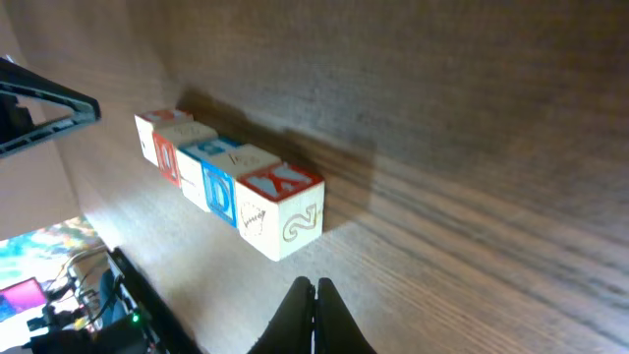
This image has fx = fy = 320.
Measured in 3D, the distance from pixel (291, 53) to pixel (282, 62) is 7 mm.
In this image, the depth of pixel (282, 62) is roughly 144 mm.
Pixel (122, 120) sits 340 mm from the camera.
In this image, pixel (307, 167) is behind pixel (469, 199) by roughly 50 mm.
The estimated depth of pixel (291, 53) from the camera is 138 mm.
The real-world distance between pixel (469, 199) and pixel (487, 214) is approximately 7 mm.
